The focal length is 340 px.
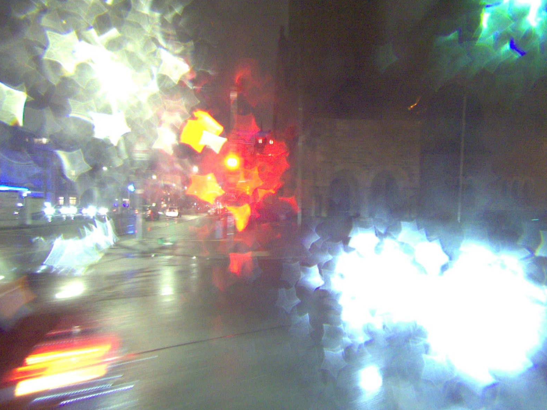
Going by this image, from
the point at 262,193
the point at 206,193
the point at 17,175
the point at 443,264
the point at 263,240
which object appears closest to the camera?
the point at 443,264

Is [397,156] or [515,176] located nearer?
[397,156]

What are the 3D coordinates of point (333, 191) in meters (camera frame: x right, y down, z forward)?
(4.99, -1.05, 28.61)

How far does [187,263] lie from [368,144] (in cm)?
1667

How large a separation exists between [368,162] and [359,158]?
0.60m

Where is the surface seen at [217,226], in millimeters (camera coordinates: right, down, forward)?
(-1912, 689, 11582)

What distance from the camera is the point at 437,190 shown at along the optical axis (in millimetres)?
30227

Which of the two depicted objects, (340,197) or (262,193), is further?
(262,193)

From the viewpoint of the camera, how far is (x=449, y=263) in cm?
389

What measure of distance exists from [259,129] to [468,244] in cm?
839

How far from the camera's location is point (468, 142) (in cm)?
3125

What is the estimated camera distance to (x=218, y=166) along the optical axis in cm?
6006

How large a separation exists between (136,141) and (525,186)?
33193 millimetres

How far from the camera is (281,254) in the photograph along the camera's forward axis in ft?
36.3

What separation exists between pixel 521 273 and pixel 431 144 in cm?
2989

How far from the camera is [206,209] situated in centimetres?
6274

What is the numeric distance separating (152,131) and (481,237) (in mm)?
13704

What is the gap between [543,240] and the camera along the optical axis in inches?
187

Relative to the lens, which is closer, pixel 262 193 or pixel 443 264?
pixel 443 264

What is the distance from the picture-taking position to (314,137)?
71.7 ft

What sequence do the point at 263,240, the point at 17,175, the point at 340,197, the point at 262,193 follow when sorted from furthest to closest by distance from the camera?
the point at 17,175 → the point at 262,193 → the point at 340,197 → the point at 263,240

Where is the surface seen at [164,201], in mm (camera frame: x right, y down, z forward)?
(-21560, -732, 67179)

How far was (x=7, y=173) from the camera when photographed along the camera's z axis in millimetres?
75386
